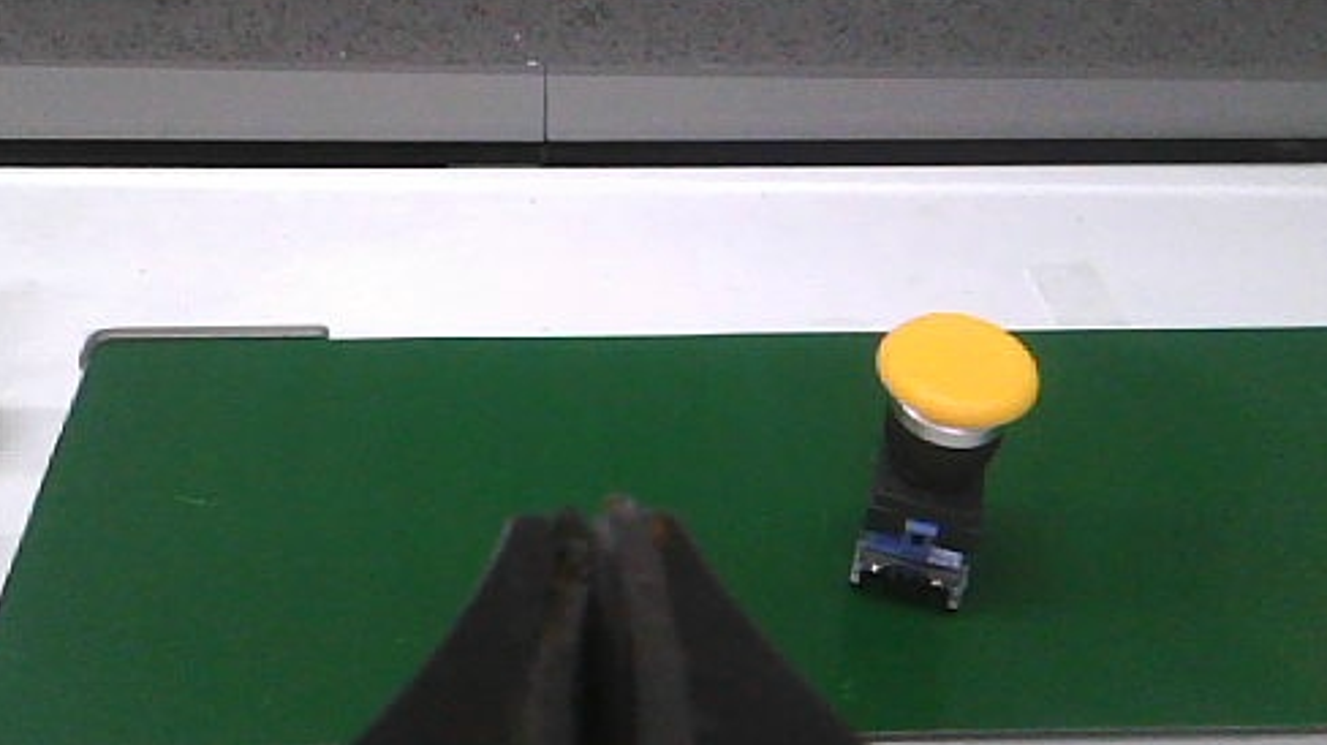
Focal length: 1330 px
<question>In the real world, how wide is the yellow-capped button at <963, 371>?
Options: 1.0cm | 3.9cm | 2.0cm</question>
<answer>3.9cm</answer>
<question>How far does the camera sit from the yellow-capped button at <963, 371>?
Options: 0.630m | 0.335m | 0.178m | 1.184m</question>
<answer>0.335m</answer>
